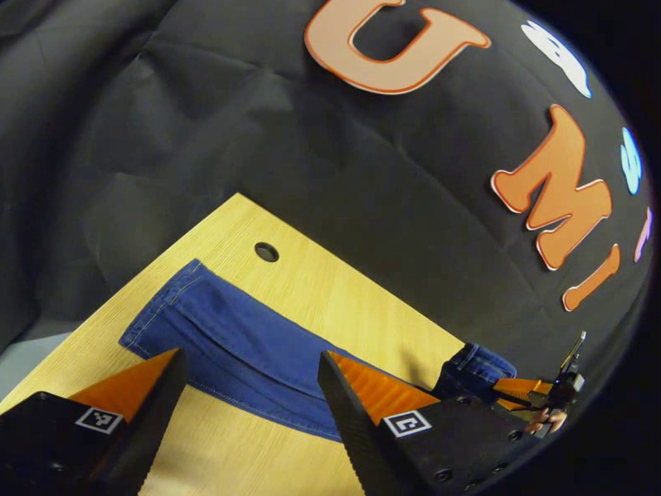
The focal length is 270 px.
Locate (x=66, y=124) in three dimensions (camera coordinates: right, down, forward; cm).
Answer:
(-48.0, -28.7, 26.2)

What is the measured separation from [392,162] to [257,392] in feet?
1.699

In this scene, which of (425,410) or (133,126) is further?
(133,126)

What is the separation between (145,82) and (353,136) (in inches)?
18.53

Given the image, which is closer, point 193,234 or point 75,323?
point 193,234

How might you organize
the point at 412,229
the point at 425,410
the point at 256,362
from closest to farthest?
the point at 425,410, the point at 256,362, the point at 412,229

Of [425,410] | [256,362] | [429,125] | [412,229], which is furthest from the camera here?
[412,229]

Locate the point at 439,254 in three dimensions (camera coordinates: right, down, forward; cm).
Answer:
(28.0, 1.7, 63.2)

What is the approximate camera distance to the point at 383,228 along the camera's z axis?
62.3 centimetres

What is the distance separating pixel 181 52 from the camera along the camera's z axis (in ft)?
1.109

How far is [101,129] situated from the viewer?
0.361 m

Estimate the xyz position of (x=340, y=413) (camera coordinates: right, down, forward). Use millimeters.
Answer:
(11, 89, 106)

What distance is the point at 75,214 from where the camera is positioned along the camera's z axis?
0.433 m

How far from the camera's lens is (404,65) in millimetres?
360

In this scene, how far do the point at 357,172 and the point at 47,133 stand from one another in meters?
0.644

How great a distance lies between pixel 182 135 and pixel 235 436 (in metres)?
0.669

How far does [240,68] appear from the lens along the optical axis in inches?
16.01

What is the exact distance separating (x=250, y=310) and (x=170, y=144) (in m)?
0.471

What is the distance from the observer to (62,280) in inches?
20.06

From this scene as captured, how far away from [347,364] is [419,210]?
1.630 ft

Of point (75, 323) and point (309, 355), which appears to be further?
point (75, 323)

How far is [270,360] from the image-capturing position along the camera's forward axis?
365 millimetres

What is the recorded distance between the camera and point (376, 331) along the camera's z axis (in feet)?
1.977
